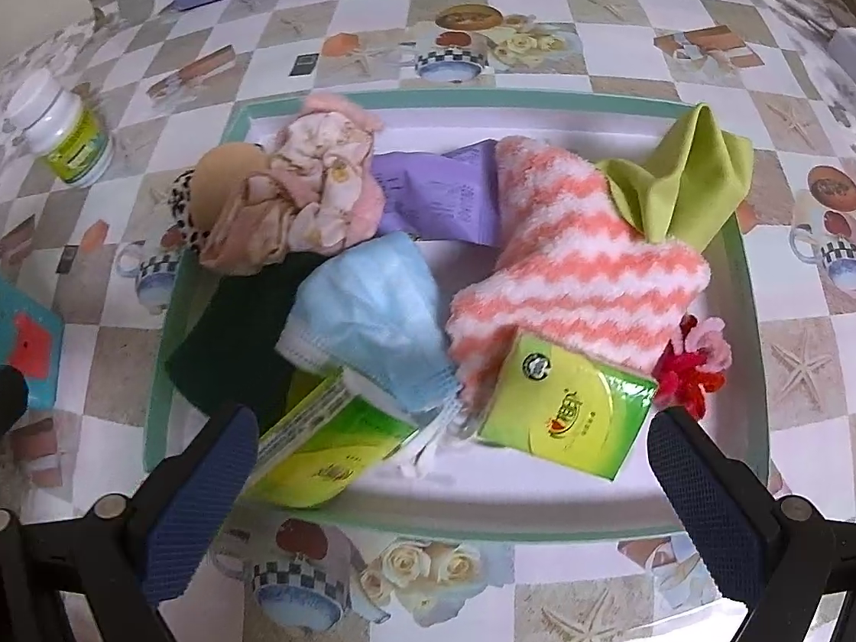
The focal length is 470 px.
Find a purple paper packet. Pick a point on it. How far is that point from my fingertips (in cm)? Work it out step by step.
Where the fingertips would meet: pixel (452, 398), depth ≈ 12.9 cm
Purple paper packet: pixel (438, 197), depth ≈ 21.7 cm
Forward = object depth − fingertip depth = 21.7 − 12.9 = 8.8 cm
Right of the fingertips ≈ -0.6 cm
Down from the fingertips ≈ -7.0 cm
Distance = √(forward² + right² + down²) = √(8.8² + (-0.6)² + (-7.0)²) = 11.3 cm
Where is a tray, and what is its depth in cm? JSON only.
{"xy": [480, 494], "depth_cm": 19.5}
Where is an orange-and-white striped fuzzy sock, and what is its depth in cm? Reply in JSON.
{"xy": [578, 280], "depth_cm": 17.6}
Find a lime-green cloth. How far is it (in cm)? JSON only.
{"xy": [689, 187], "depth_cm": 18.7}
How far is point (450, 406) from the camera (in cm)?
19.6
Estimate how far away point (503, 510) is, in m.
0.191
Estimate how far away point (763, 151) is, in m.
0.265
